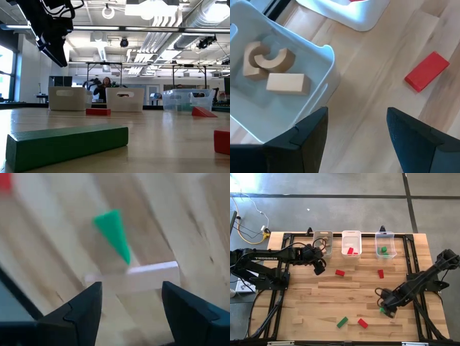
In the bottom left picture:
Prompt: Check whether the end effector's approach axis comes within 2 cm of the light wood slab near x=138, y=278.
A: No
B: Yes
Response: A

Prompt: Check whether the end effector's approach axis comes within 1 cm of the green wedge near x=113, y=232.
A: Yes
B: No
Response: B

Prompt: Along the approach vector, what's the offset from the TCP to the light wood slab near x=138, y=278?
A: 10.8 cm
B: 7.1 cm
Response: A

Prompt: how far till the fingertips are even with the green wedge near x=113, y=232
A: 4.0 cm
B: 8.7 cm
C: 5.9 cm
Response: B

